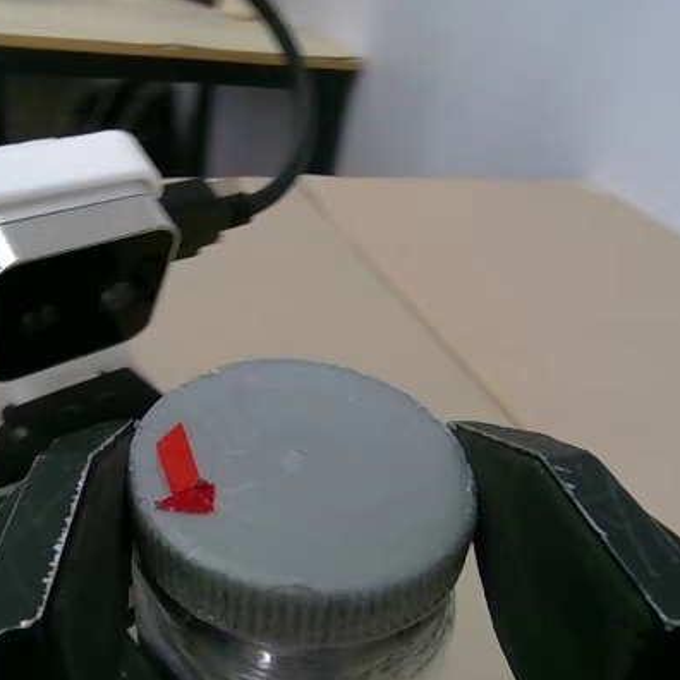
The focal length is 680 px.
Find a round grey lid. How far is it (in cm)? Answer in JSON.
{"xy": [333, 540], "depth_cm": 8.0}
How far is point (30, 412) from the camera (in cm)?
16.1
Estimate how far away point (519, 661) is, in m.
0.082
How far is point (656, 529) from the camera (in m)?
0.066
